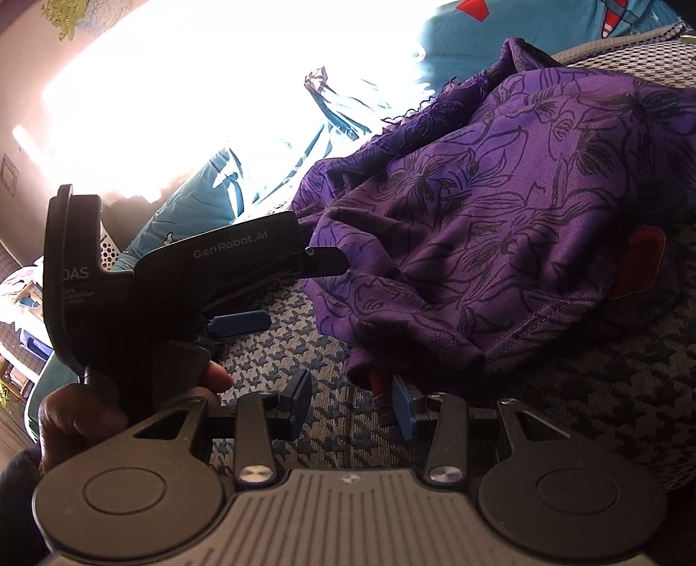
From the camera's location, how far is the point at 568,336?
13.2cm

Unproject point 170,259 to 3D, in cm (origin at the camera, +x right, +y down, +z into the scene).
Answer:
(-7.7, -1.8, 12.4)

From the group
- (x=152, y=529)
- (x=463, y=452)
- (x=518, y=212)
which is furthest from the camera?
(x=518, y=212)

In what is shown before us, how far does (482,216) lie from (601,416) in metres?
0.156

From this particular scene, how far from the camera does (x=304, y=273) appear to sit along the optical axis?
0.537ft

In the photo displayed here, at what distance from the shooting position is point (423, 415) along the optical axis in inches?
3.52

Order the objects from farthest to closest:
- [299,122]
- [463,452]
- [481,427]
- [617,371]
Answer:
[299,122], [617,371], [481,427], [463,452]

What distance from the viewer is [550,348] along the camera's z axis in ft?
0.461

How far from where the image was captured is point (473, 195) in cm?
23.9

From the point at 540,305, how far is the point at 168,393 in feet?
0.607

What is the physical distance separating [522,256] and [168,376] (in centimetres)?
19.1

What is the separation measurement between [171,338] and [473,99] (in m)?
0.375

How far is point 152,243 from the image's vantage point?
2.515 ft

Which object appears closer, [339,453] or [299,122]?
[339,453]

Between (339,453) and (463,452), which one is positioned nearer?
(463,452)

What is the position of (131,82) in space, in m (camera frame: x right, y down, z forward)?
(-0.544, -0.549, 0.531)

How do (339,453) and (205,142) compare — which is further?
(205,142)

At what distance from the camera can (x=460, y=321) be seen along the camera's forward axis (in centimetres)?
16.4

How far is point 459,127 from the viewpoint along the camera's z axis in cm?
30.9

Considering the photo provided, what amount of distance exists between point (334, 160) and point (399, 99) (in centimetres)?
22.2

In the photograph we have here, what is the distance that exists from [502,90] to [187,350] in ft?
1.188

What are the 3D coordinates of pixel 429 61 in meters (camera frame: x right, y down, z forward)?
(0.138, -0.408, 0.428)

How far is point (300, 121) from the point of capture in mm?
539
